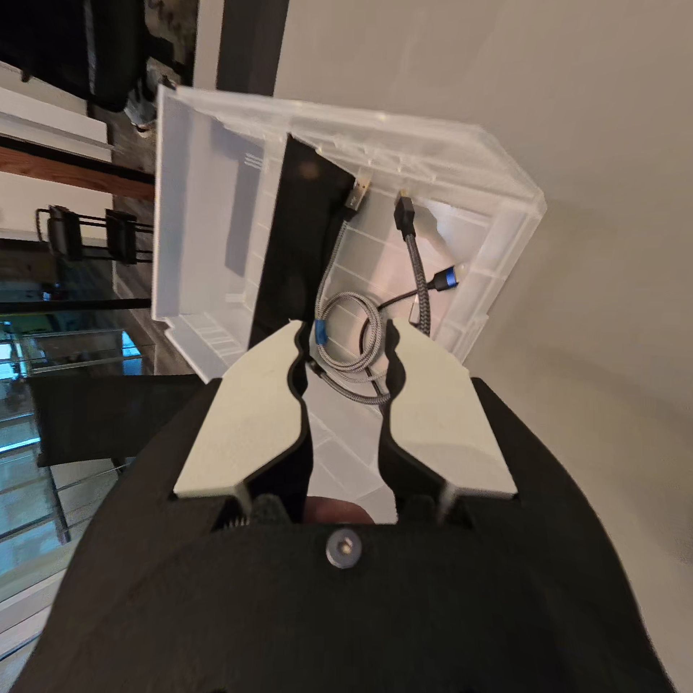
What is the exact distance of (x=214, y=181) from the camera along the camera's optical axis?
29.6 centimetres

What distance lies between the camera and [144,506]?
58mm

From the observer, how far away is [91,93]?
133.8 cm

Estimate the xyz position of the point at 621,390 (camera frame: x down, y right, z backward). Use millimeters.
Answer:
(24, 152, -160)

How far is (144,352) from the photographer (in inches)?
124.35

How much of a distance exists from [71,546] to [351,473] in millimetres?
5222

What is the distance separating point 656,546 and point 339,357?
241mm

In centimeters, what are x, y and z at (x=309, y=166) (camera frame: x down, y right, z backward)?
(-12.8, -2.6, -20.8)

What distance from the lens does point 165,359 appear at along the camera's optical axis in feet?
9.219

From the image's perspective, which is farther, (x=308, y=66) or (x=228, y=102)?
(x=308, y=66)

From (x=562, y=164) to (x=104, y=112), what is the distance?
4226mm

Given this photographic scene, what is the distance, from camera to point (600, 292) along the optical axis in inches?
6.30

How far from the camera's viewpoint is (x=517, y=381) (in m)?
0.192

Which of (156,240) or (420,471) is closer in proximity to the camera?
(420,471)

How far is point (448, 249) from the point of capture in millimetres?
208

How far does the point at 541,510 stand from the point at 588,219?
0.171 metres

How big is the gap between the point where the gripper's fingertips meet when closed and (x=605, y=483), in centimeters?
17.9

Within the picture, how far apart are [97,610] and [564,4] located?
28.9cm

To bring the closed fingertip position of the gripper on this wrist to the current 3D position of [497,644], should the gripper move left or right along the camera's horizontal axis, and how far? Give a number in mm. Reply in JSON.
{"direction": "right", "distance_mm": 20}

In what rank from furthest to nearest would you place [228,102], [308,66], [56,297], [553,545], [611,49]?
[56,297] > [308,66] > [228,102] > [611,49] > [553,545]

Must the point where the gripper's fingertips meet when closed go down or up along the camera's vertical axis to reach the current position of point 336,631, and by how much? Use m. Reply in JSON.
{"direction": "down", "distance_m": 0.050}

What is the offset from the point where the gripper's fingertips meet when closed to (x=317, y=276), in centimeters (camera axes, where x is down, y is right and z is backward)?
(-5.5, -2.7, -13.1)

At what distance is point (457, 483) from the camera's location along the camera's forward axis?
0.205 ft

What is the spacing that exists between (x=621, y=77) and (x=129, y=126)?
3.577 metres

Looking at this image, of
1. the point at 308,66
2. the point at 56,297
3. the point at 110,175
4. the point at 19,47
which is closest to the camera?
the point at 308,66

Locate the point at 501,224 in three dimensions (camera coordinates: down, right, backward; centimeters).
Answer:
(-6.0, 7.7, -14.4)
